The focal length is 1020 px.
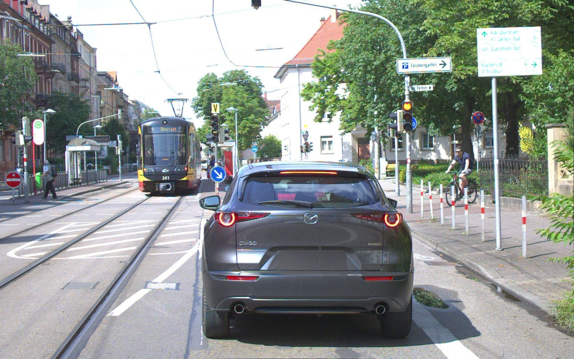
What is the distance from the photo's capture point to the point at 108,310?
10425mm

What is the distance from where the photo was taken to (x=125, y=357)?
26.2 feet

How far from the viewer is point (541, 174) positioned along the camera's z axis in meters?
25.1

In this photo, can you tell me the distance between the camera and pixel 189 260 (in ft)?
51.4

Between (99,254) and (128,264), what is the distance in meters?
1.67

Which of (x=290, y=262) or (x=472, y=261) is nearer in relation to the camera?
(x=290, y=262)

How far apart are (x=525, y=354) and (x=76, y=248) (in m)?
11.3

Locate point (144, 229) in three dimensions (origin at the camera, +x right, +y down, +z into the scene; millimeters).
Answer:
(-3145, 1189, 22895)

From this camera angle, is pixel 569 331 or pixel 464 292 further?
pixel 464 292

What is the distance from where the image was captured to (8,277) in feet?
44.7

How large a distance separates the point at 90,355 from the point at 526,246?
10389 mm

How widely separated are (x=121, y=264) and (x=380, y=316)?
278 inches

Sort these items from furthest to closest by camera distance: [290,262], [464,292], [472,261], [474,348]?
[472,261]
[464,292]
[474,348]
[290,262]

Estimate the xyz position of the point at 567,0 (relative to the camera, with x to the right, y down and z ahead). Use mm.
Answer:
(9208, -5675, 33405)

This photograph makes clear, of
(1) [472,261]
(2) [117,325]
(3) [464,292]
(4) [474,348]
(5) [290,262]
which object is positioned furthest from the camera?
(1) [472,261]

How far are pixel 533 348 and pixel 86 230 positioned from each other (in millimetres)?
15671

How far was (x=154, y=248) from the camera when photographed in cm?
1766

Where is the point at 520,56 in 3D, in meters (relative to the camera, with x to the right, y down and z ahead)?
(3.70, -1.86, 16.10)

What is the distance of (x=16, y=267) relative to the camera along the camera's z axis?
1499 centimetres

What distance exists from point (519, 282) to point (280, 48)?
50.2 meters

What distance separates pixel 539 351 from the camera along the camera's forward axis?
849 cm

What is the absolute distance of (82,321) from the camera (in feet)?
32.0

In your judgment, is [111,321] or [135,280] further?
[135,280]
